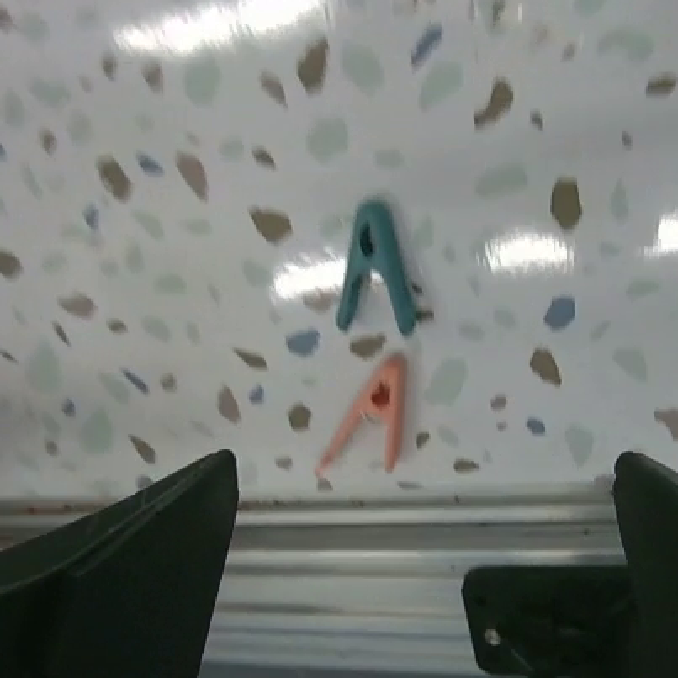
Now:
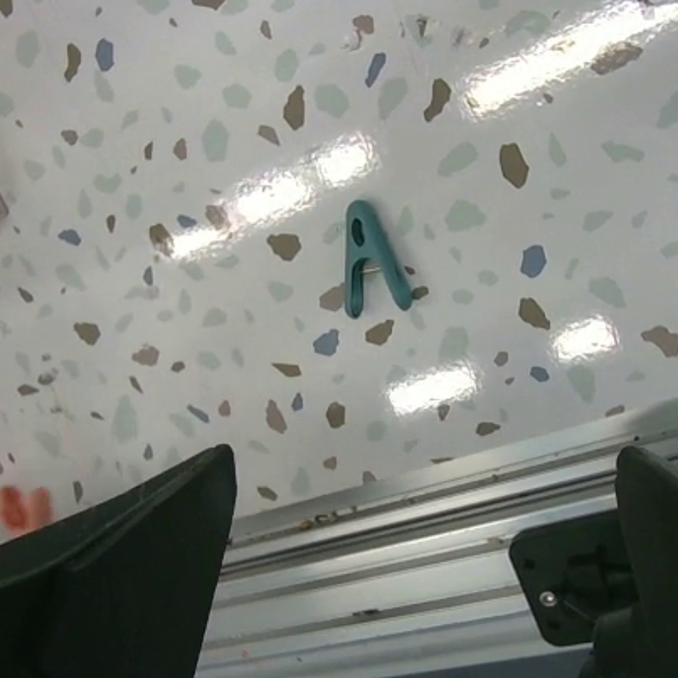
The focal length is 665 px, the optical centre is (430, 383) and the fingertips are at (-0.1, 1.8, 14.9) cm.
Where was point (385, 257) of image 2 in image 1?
[394, 272]
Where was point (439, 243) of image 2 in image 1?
[459, 268]
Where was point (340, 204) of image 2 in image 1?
[349, 195]
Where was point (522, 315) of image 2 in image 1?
[533, 365]
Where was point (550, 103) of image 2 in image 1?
[628, 146]
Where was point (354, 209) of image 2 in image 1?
[367, 212]
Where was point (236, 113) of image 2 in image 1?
[234, 51]
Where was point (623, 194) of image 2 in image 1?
out of view
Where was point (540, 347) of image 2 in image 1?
[544, 401]
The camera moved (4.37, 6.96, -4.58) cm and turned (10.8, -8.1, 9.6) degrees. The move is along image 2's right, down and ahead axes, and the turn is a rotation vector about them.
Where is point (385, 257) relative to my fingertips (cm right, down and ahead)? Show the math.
In image 1: (394, 272)
Lens distortion: small
Without the rotation = (394, 272) rotated by (-10.8, 8.1, -9.6) degrees = (481, 398)
Disparity in y = 398 - 257 = 141 px
Pixels from centre = 398 - 383 = 15 px
Depth = (focal length * move down - pixels from centre * move ahead) / disparity = (665 * 6.96 - 15 * (-4.58)) / 141 = (4628.4 - (-68.7)) / 141 = 4697.1 / 141 = 33.3 cm
Right of the camera = (x - centre x) * depth / focal length = (385 - 430) * 33.3 / 665 = -2.3 cm
Down from the camera = (y - centre y) * depth / focal length = (257 - 383) * 33.3 / 665 = -6.3 cm
From the fingertips = (right, down, depth) - fingertips = (-2.3, -6.3, 33.3) - (-0.1, 1.8, 14.9) = (-2.2, -8.1, 18.4) cm
Between the fingers? no
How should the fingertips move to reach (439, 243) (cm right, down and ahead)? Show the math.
In image 1: (459, 268)
Lens distortion: small
Without the rotation = (459, 268) rotated by (-10.8, 8.1, -9.6) degrees = (544, 382)
Disparity in y = 382 - 243 = 139 px
Pixels from centre = 382 - 383 = -1 px
Depth = (focal length * move down - pixels from centre * move ahead) / disparity = (665 * 6.96 - (-1) * (-4.58)) / 139 = (4628.4 - 4.58) / 139 = 4623.82 / 139 = 33.3 cm
Right of the camera = (x - centre x) * depth / focal length = (439 - 430) * 33.3 / 665 = 0.5 cm
Down from the camera = (y - centre y) * depth / focal length = (243 - 383) * 33.3 / 665 = -7.0 cm
From the fingertips = (right, down, depth) - fingertips = (0.5, -7.0, 33.3) - (-0.1, 1.8, 14.9) = (0.6, -8.8, 18.4) cm
Between the fingers? no
